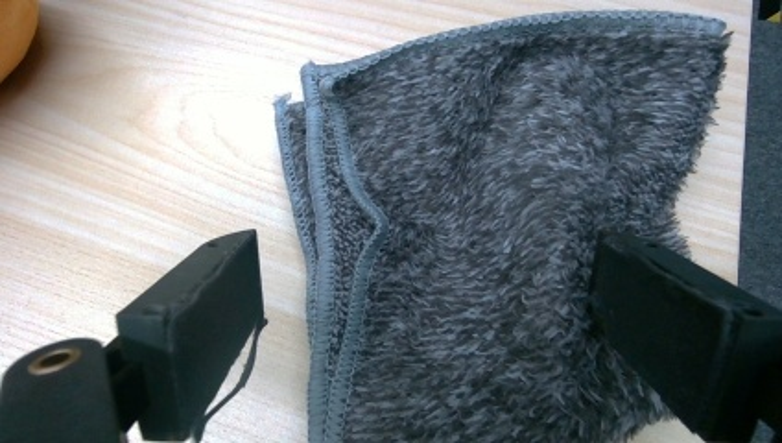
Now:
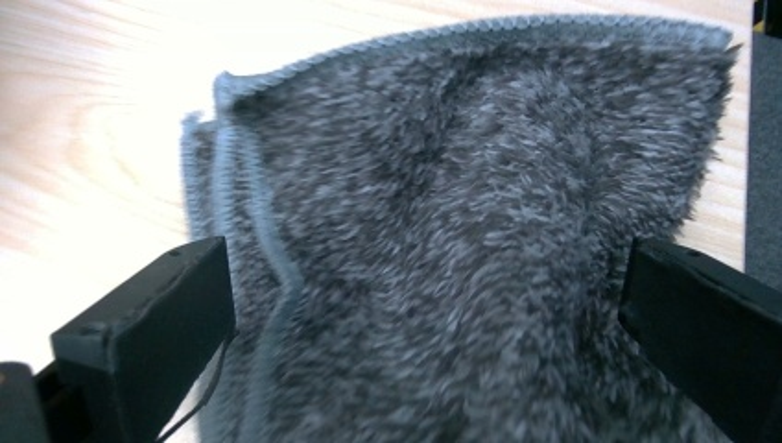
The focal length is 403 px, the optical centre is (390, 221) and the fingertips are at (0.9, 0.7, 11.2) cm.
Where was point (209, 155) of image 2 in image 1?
[301, 129]
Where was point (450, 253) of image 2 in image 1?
[502, 198]
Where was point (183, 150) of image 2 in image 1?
[277, 125]
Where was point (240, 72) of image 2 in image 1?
[320, 62]
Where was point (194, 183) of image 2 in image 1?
[289, 151]
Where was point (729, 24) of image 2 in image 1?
[729, 16]
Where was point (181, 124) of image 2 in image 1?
[273, 105]
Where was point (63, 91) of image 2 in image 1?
[172, 82]
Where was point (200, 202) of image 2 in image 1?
[294, 166]
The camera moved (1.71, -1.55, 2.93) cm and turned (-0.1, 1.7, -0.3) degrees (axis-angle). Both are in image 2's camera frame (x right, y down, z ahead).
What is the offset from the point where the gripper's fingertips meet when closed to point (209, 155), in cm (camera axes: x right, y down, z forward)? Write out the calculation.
In image 1: (301, 129)
Lens distortion: small
With the camera's turn undone = (301, 129) rotated by (0.1, -1.7, 0.3) degrees = (289, 127)
Parallax in x = 289 - 209 = 80 px
Pixels from centre = 289 - 390 = -101 px
Depth = (focal length · move right - pixels from centre · move ahead) / parallax = (403 · 1.71 - (-101) · 2.93) / 80 = (689.13 - (-295.93)) / 80 = 985.06 / 80 = 12.3 cm
Right of the camera = (x - centre x) · depth / focal length = (209 - 390) · 12.3 / 403 = -5.5 cm
Down from the camera = (y - centre y) · depth / focal length = (155 - 221) · 12.3 / 403 = -2.0 cm
Offset = (right, down, depth) - fingertips = (-5.5, -2.0, 12.3) - (0.9, 0.7, 11.2) = (-6.4, -2.7, 1.1) cm
Would closing now pinch that exact spot? no
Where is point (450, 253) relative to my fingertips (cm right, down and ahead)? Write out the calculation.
In image 1: (502, 198)
Lens distortion: small
With the camera's turn undone = (502, 198) rotated by (0.1, -1.7, 0.3) degrees = (489, 198)
Parallax in y = 198 - 253 = -55 px
Pixels from centre = 198 - 221 = -23 px
Depth = (focal length · move down - pixels from centre · move ahead) / parallax = (403 · (-1.55) - (-23) · 2.93) / (-55) = (-624.65 - (-67.39)) / (-55) = -557.26 / (-55) = 10.1 cm
Right of the camera = (x - centre x) · depth / focal length = (450 - 390) · 10.1 / 403 = 1.5 cm
Down from the camera = (y - centre y) · depth / focal length = (253 - 221) · 10.1 / 403 = 0.8 cm
Offset = (right, down, depth) - fingertips = (1.5, 0.8, 10.1) - (0.9, 0.7, 11.2) = (0.6, 0.1, -1.1) cm
Would closing now pinch that exact spot? yes
